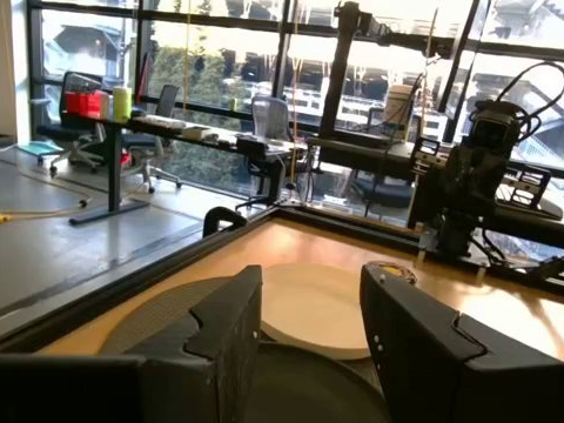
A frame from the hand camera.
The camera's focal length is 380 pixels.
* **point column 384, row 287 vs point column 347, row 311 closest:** Point column 384, row 287.
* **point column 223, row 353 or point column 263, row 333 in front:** Point column 223, row 353.
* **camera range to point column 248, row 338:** 8.0 cm.
